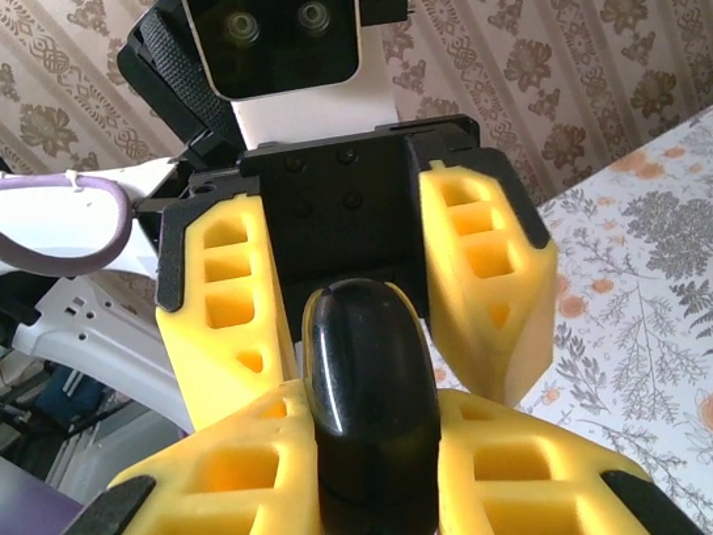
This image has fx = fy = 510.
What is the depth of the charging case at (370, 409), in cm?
7.8
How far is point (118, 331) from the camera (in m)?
0.421
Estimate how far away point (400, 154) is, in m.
0.160
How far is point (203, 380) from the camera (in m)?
0.105
